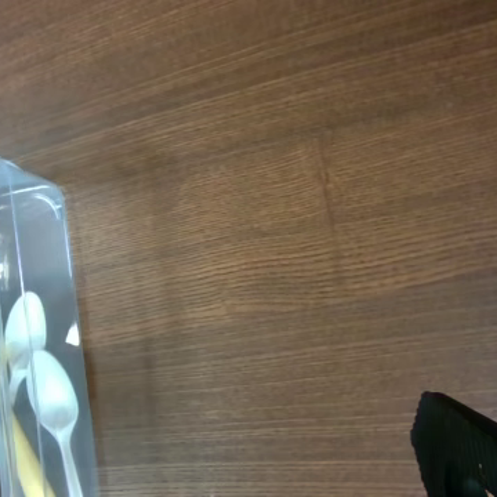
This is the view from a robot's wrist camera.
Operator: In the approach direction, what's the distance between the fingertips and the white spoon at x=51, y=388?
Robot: ~165 millimetres
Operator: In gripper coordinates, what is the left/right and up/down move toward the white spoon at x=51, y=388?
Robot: left by 100 millimetres and down by 143 millimetres
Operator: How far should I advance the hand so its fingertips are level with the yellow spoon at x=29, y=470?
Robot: ~146 millimetres
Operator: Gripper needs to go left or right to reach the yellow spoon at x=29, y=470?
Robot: left
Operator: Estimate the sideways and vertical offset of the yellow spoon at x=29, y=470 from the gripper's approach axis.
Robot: left by 118 millimetres and down by 201 millimetres
